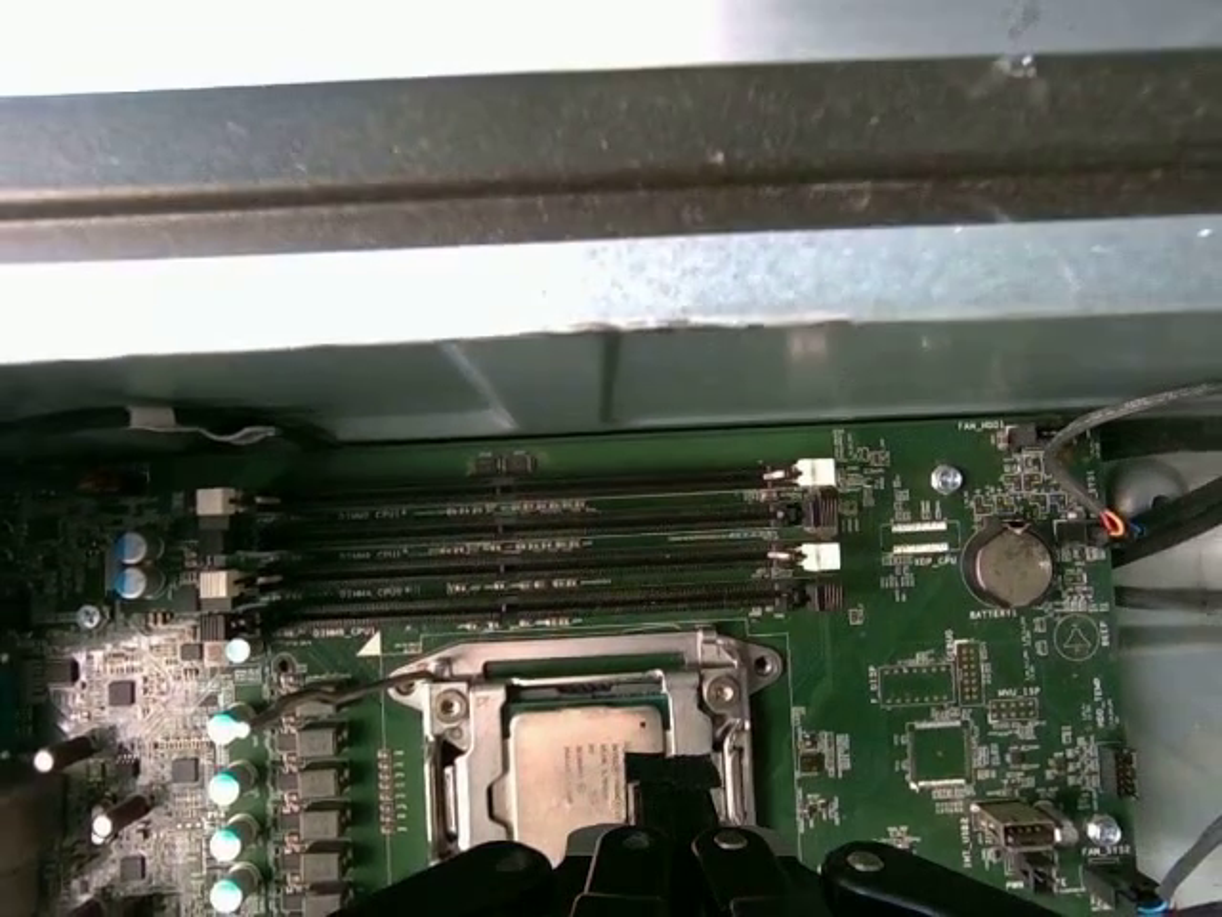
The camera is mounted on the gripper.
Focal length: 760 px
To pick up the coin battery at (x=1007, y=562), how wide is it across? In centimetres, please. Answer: 2.3
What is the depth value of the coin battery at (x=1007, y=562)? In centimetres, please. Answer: 19.5
